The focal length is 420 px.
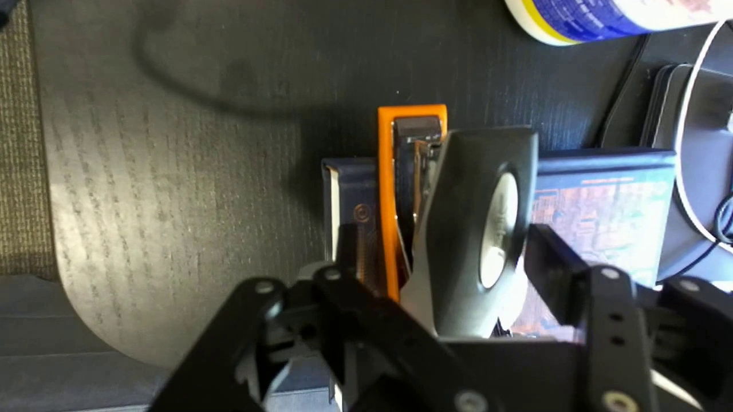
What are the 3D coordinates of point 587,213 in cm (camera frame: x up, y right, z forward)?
(-0.4, 14.6, 28.1)

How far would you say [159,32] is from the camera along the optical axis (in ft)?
0.705

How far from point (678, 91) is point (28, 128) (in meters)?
0.999

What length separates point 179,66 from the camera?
22.1cm

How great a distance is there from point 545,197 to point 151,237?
0.236 meters

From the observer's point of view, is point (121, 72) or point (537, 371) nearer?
point (537, 371)

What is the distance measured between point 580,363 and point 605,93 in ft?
0.967

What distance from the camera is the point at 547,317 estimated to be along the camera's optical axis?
29.0 centimetres

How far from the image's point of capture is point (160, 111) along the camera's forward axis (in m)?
0.223

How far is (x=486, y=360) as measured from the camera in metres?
0.091

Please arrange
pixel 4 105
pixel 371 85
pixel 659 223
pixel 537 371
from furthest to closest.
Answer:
1. pixel 4 105
2. pixel 659 223
3. pixel 371 85
4. pixel 537 371

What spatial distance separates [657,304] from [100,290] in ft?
0.841

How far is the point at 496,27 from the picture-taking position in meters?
0.278

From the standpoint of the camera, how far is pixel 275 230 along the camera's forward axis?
0.844 feet

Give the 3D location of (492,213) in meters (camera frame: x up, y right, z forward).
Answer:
(-0.002, 0.043, 0.148)

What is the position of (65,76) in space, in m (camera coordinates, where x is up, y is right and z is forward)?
(0.064, -0.148, 0.206)

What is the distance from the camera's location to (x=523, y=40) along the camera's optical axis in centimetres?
28.7

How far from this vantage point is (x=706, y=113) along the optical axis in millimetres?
354

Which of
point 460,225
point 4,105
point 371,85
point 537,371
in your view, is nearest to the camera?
point 537,371

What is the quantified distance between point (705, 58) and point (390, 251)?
335 mm

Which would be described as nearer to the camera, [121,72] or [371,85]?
[121,72]

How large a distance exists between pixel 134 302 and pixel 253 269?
0.067 metres

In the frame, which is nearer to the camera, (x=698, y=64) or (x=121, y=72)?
(x=121, y=72)
